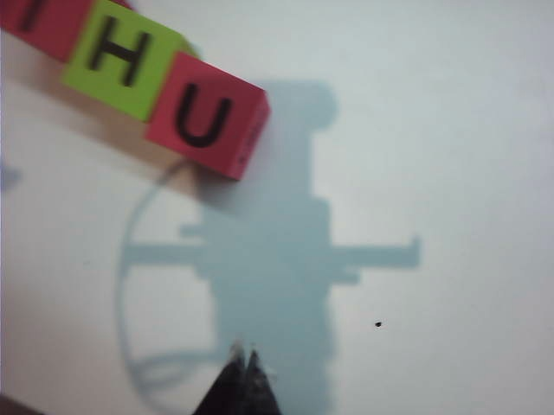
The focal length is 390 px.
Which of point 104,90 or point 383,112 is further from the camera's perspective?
point 383,112

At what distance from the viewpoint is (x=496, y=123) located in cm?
24.8

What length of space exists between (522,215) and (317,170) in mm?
133

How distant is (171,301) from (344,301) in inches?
4.44

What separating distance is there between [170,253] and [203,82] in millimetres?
115

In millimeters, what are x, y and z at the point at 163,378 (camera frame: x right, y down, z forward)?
(-78, 114, 261)

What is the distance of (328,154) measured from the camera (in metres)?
0.252

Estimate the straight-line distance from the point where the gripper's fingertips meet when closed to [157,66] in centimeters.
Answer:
16.2

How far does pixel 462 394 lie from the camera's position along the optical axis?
256 mm

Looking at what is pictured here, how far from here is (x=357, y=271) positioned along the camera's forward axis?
10.03 inches

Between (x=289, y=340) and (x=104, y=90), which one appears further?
(x=289, y=340)

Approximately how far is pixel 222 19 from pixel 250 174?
99mm

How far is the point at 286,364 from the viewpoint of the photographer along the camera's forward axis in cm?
25.8

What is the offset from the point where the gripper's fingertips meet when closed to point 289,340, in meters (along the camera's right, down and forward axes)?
(0.014, 0.050, 0.162)

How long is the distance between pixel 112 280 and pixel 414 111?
223 mm

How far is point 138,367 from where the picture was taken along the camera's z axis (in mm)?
261

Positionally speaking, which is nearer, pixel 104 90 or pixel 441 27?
pixel 104 90

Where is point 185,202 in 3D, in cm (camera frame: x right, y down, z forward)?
(-6.3, -0.2, 25.6)

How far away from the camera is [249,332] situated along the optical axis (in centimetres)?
25.8

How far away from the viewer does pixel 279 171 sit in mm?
253

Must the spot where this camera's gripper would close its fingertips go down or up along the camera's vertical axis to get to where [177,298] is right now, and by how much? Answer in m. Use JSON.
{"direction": "down", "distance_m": 0.024}

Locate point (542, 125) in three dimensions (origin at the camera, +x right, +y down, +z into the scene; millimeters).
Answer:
(163, -50, 247)

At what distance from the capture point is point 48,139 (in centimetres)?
25.7

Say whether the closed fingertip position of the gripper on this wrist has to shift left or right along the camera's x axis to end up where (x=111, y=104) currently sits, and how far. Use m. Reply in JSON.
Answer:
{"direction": "left", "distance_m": 0.079}

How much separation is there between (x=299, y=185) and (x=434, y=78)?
0.107m
